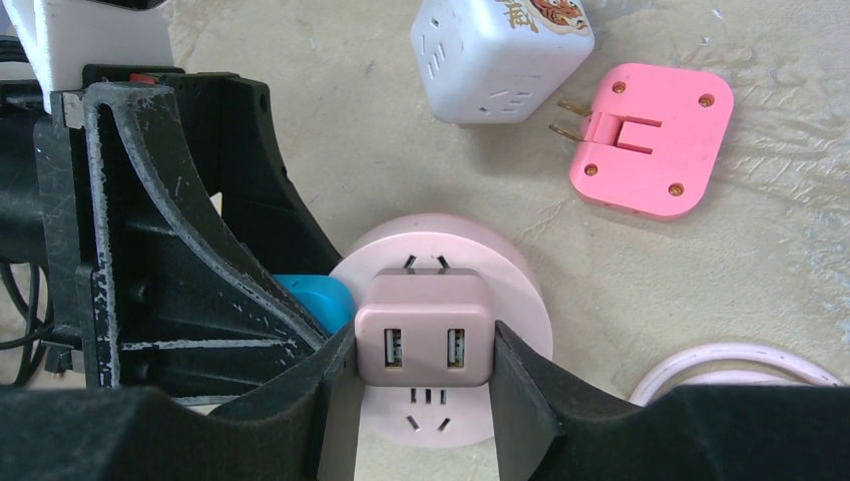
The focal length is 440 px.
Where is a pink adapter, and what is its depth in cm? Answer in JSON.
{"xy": [657, 117], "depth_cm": 18.8}
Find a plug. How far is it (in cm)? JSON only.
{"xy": [423, 321], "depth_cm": 12.1}
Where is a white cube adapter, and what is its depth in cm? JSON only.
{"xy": [500, 49], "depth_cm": 16.2}
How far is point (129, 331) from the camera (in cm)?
13.2
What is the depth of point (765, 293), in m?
0.178
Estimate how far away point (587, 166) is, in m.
0.198
